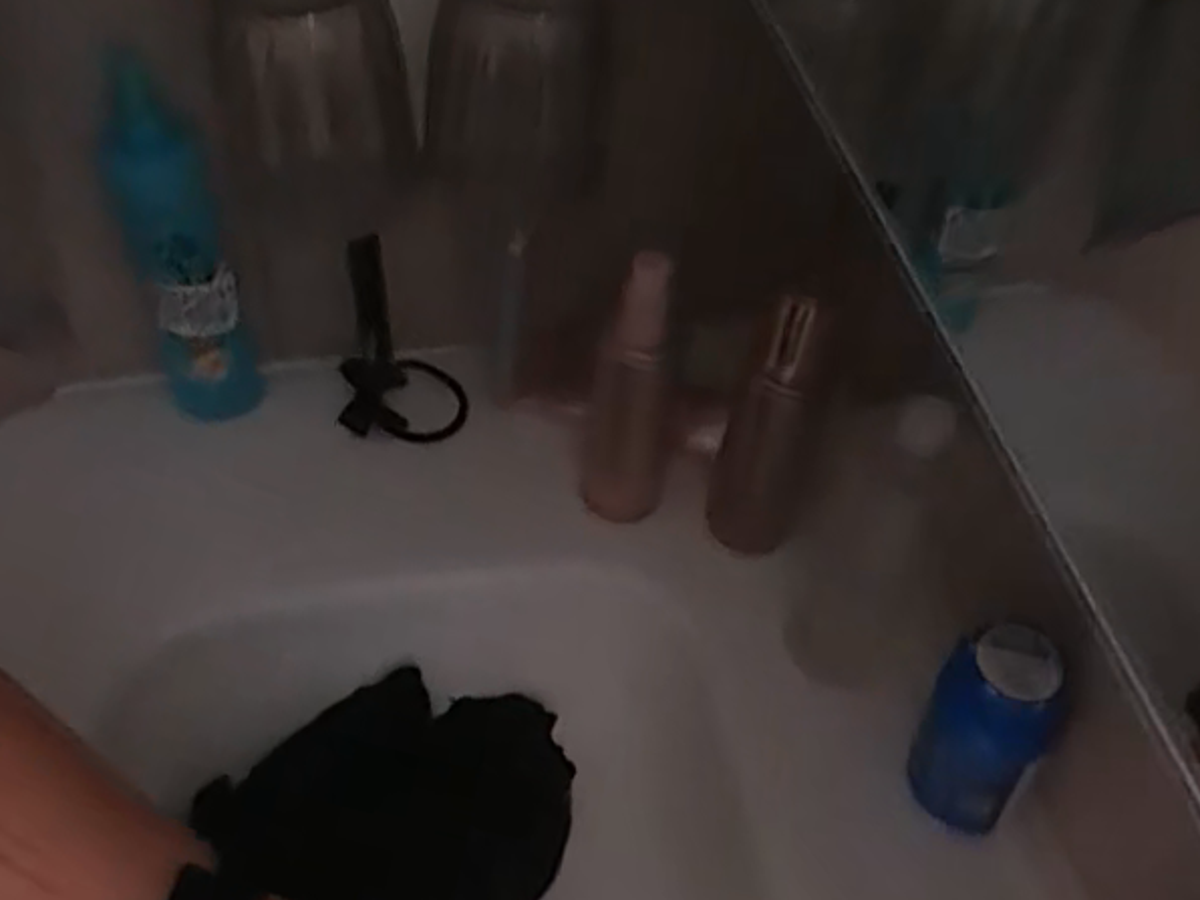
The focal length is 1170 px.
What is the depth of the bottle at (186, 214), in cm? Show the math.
Endpoints: (115, 47), (233, 418)
Real size: about 19.2 cm
Apparent size = sqrt((233 - 115)^2 + (418 - 47)^2) = 389 px
Distance = focal length * real size / apparent size = 1170 * 19.2 / 389 = 57.7 cm
